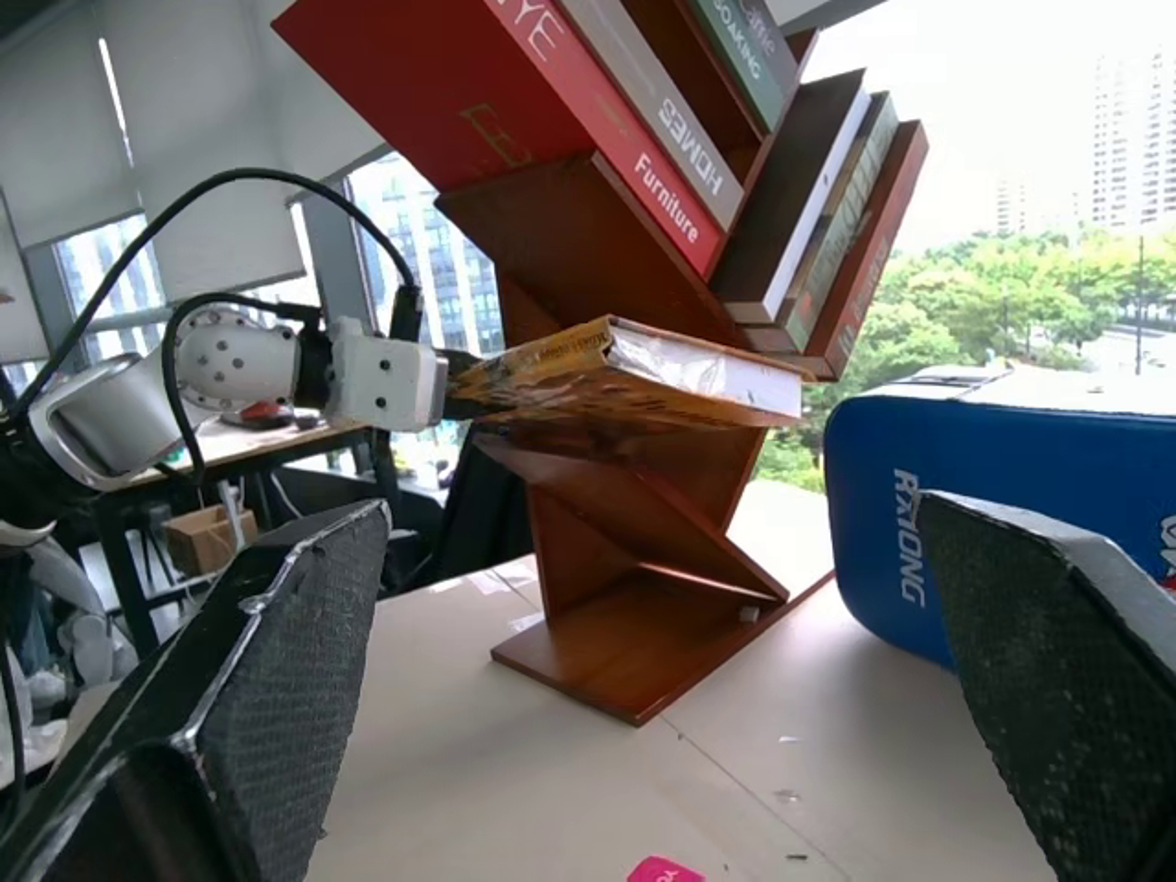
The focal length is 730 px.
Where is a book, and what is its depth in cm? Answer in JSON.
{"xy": [811, 147], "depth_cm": 44.1}
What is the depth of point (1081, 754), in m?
0.067
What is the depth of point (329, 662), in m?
0.079
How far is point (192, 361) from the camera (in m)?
0.383
